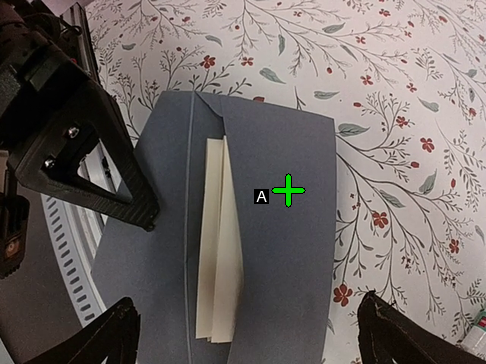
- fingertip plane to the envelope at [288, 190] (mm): 75
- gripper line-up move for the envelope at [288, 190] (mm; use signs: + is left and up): (-26, 16)
